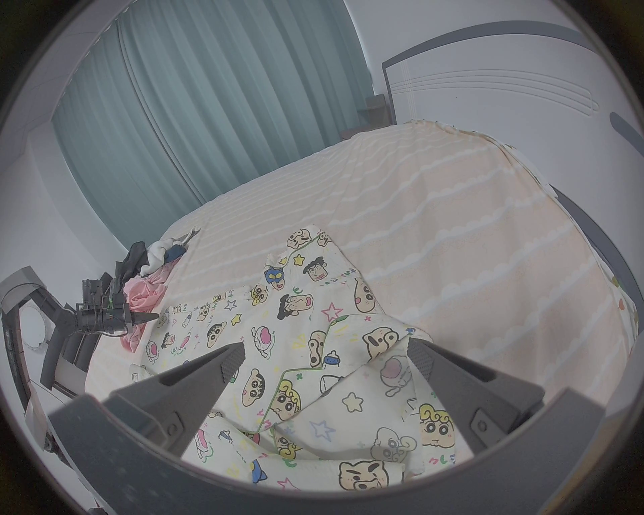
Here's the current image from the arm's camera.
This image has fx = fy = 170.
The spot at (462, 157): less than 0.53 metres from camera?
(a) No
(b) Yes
b
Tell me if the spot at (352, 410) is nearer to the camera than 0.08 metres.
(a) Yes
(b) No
b
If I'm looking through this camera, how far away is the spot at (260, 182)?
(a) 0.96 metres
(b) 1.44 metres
a
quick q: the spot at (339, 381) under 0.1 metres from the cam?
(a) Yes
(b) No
b
